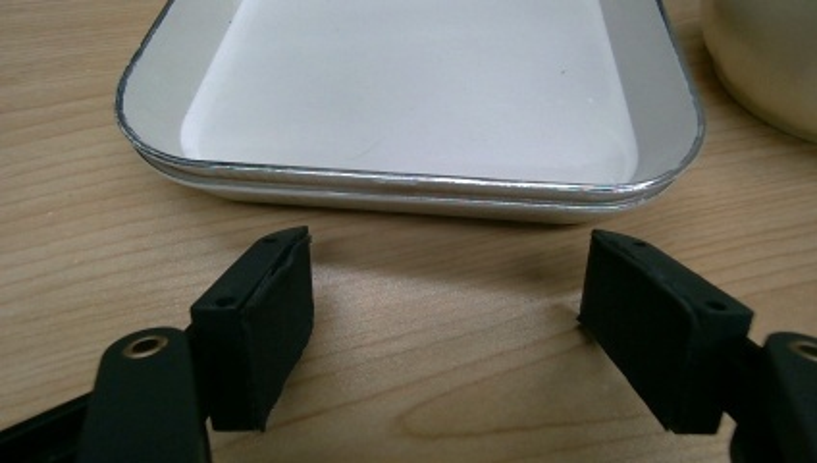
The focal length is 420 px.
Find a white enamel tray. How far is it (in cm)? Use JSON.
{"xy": [480, 108], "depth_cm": 13.3}
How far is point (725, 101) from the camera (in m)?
0.147
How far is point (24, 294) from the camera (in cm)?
10.7
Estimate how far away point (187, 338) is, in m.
0.063
